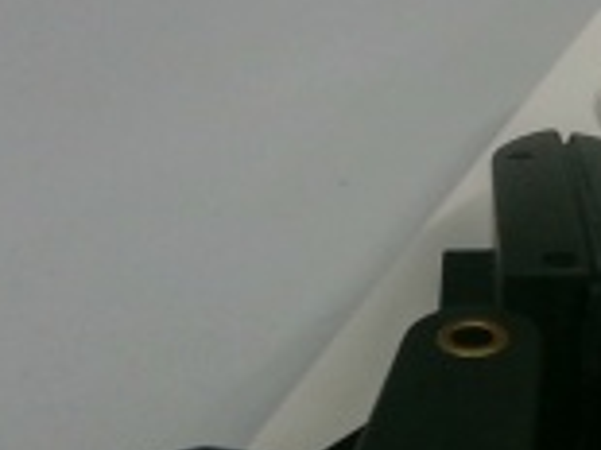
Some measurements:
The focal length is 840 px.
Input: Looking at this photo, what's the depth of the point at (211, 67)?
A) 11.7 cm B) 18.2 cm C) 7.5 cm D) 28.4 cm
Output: B
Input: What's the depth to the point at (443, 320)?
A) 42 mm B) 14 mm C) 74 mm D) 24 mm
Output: C
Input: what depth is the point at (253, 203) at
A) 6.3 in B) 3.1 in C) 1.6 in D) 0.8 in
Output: A
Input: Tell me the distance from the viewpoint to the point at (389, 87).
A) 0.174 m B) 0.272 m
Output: A
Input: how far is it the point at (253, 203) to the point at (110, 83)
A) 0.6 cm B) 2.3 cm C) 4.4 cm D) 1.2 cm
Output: C
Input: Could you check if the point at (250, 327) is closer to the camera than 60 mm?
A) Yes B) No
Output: B
